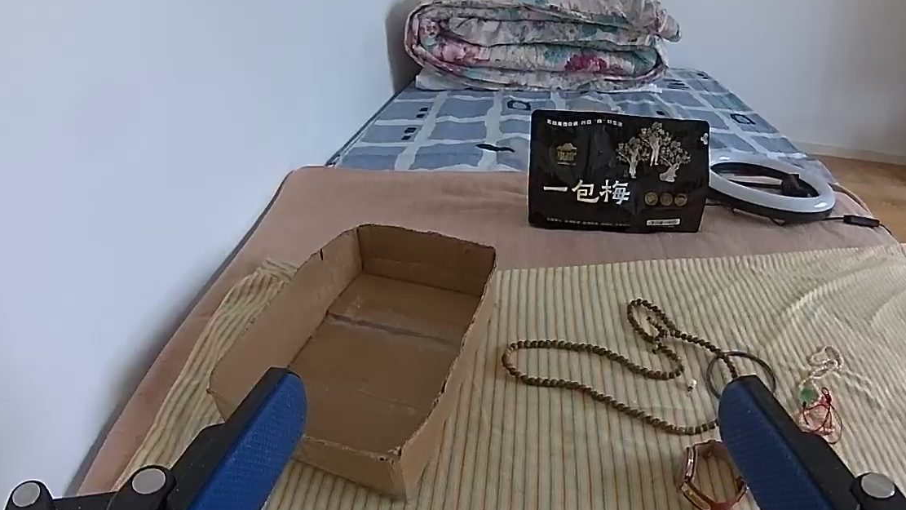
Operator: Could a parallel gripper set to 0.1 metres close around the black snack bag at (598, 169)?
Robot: no
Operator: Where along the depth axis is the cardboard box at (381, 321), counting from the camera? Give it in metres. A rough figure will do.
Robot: 0.47 metres
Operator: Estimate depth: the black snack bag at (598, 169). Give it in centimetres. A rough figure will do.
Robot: 62 centimetres
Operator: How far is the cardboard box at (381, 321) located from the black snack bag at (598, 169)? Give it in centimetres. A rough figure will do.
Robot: 33 centimetres
